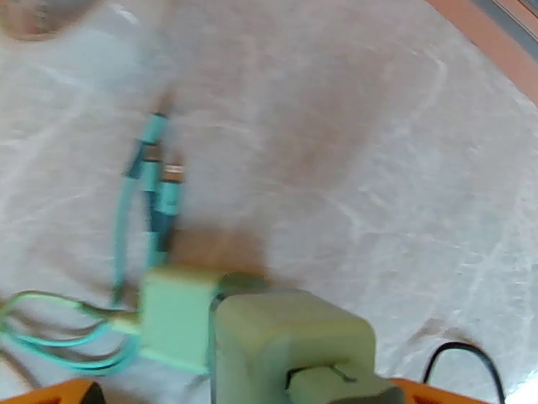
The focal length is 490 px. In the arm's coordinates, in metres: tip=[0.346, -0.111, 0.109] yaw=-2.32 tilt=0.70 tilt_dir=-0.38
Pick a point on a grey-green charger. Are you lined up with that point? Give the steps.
Grey-green charger: pixel (253, 389)
Spot straight below the gripper: (229, 387)
Error right in the picture ≈ 0.006 m
Error up in the picture ≈ 0.001 m
Picture right, in the arm's axes = (cos(yaw), sin(yaw)) = (cos(-2.32), sin(-2.32)) = (-0.681, -0.732)
Picture up, in the arm's axes = (-sin(yaw), cos(yaw)) = (0.732, -0.681)
Move = error right · picture right + error up · picture up = 0.006 · (-0.681, -0.732) + 0.001 · (0.732, -0.681) = (-0.003, -0.005) m
Target = tip + move = (0.346, -0.111) + (-0.003, -0.005) = (0.343, -0.116) m
Length of the move = √((-0.003)² + (-0.005)²) = 0.006 m
Lined up (within 0.02 m)? 0.006 < 0.02, so yes
